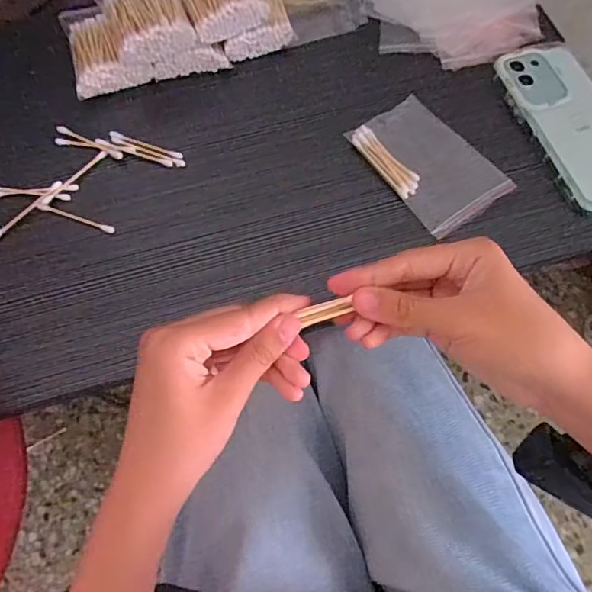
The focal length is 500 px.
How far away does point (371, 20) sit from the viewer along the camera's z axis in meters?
0.471

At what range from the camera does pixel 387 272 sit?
0.886 ft

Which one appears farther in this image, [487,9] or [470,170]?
[487,9]

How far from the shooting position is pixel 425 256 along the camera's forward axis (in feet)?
0.878

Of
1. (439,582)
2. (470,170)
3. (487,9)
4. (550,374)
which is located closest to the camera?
(550,374)

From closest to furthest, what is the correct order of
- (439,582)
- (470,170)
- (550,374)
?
(550,374) → (439,582) → (470,170)

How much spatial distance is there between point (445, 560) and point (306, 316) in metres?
0.203

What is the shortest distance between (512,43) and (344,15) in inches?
6.16

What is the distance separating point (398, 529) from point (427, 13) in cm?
44.3

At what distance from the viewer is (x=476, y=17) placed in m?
0.461

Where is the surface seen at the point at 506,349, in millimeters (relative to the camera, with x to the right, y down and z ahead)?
(105, 26, 250)

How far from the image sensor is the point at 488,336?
25.2 centimetres

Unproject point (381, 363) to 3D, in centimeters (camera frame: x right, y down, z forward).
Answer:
(6.3, 5.0, 37.3)

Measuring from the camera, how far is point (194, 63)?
44.9cm

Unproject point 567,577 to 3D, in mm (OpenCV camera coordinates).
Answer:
(193, 200, 357)

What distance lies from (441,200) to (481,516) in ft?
0.778

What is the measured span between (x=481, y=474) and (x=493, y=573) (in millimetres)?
63

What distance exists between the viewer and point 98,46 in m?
0.442

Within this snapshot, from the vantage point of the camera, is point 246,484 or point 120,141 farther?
point 120,141

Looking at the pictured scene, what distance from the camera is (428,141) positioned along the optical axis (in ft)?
1.381

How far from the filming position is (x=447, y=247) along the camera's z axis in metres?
0.269

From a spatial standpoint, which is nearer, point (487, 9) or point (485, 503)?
point (485, 503)

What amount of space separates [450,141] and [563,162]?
9.1 centimetres
